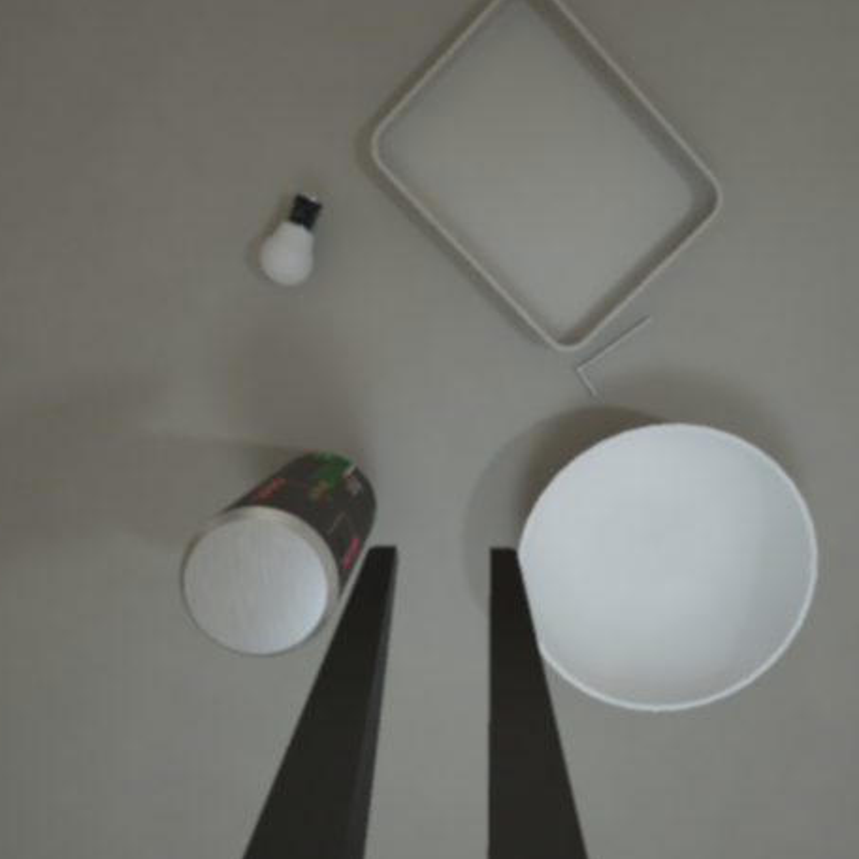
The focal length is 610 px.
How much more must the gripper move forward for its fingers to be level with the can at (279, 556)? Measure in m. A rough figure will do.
0.06 metres
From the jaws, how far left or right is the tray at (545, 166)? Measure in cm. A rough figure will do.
right: 4 centimetres
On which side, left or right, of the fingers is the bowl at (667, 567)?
right
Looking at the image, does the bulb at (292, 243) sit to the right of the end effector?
no
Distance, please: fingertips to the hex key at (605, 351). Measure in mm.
241 millimetres
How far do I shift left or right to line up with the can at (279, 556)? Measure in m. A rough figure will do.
left: 0.07 metres
